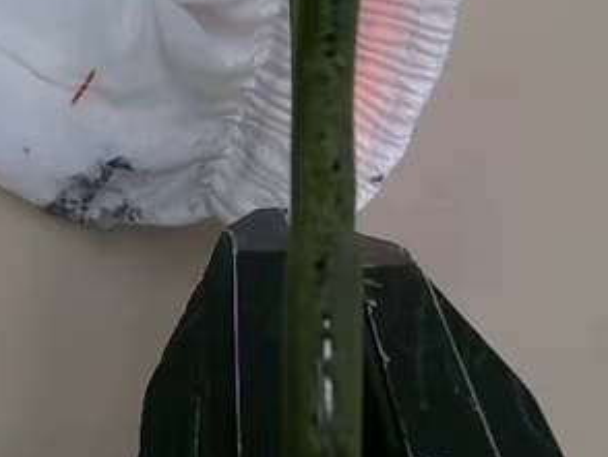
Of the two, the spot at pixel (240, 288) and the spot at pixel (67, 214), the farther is the spot at pixel (67, 214).
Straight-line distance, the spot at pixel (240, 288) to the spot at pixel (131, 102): 9 centimetres.
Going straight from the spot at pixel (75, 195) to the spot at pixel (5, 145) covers 2 centimetres.
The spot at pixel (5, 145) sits 16 centimetres from the camera.
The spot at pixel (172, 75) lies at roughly 15 centimetres from the camera.
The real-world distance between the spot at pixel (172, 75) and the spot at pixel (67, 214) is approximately 4 centimetres.
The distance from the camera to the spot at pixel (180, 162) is 15 centimetres.
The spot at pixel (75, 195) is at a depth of 16 centimetres.
